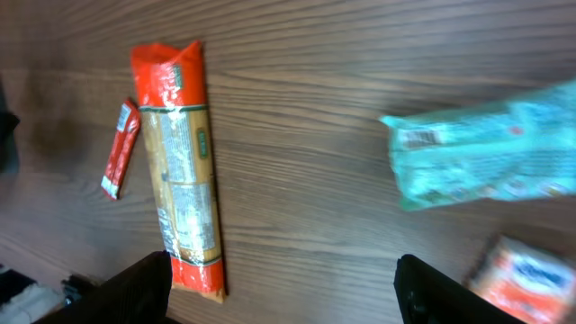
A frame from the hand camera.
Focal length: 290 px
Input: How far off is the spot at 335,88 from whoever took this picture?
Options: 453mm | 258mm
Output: 258mm
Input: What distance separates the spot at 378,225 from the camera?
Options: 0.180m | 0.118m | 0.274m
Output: 0.274m
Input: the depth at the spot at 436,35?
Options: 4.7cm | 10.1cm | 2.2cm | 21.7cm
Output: 21.7cm
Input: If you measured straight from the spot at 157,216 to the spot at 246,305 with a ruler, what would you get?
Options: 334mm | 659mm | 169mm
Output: 169mm
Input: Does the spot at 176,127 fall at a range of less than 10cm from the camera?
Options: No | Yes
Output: No
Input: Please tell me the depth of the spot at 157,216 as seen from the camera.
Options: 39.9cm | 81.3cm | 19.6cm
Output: 39.9cm
